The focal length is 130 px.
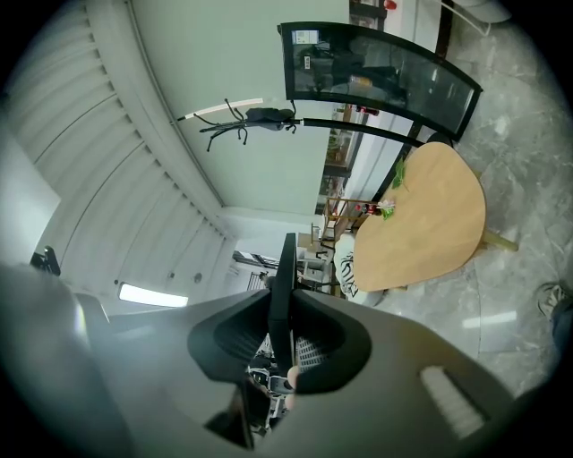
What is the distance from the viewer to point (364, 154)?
3.661 feet

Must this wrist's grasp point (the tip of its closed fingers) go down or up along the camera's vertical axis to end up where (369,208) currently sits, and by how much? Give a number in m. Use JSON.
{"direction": "up", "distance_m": 0.149}

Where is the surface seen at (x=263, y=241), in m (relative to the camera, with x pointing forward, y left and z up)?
(3.343, 0.486, -0.397)

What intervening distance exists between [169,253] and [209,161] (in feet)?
5.207

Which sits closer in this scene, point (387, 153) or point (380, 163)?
point (387, 153)

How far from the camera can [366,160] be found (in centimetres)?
109.1

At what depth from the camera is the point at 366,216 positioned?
163.8 cm

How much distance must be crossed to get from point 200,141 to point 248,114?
116.8 centimetres

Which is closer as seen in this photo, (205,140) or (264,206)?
(205,140)

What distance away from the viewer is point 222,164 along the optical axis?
1719mm

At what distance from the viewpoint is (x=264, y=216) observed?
96.82 inches

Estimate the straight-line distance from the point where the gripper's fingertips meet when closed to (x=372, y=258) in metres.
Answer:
0.867

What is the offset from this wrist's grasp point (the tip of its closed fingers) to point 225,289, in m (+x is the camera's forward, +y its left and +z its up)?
(6.869, 3.308, -3.631)

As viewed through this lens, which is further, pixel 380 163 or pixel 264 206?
pixel 264 206

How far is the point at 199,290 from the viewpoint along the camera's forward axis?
8.250ft

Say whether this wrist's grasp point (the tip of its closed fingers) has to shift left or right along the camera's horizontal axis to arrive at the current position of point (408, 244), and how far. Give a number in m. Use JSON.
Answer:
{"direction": "right", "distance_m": 0.536}

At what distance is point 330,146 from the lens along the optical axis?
1.430 meters

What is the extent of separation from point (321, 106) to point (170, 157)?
1.876 m

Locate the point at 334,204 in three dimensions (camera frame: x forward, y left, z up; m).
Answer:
(2.215, -0.879, 0.359)

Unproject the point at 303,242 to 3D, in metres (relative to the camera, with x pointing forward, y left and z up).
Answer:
(2.895, -0.434, -0.383)

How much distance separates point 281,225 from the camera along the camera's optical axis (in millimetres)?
2516

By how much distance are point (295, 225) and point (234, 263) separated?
20.875 ft

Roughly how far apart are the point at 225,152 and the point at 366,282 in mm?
2000

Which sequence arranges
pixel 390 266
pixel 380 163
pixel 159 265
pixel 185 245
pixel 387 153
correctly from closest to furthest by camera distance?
pixel 390 266
pixel 387 153
pixel 380 163
pixel 159 265
pixel 185 245

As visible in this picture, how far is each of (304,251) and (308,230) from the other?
1036 mm

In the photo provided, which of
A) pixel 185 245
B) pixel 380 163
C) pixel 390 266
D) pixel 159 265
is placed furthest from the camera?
pixel 185 245

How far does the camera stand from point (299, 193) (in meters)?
1.977
